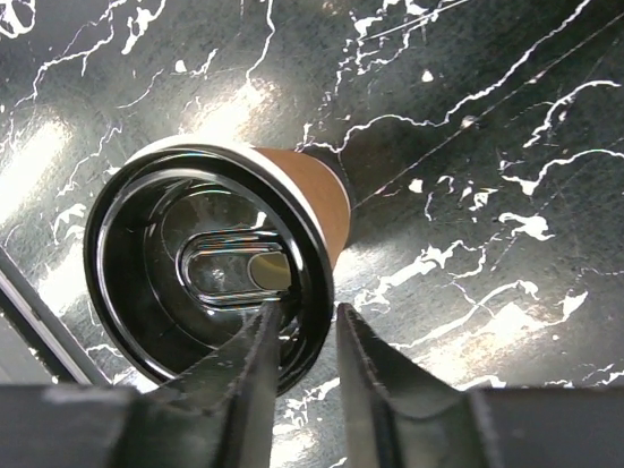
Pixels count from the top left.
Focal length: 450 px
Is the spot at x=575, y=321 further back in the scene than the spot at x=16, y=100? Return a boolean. false
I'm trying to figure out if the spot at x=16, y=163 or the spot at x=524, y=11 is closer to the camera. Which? the spot at x=524, y=11
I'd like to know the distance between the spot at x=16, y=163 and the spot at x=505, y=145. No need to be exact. roughly 11 inches
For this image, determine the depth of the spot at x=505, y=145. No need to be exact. roughly 8 inches
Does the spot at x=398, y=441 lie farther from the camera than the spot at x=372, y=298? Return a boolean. false
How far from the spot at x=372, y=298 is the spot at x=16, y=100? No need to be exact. roughly 10 inches
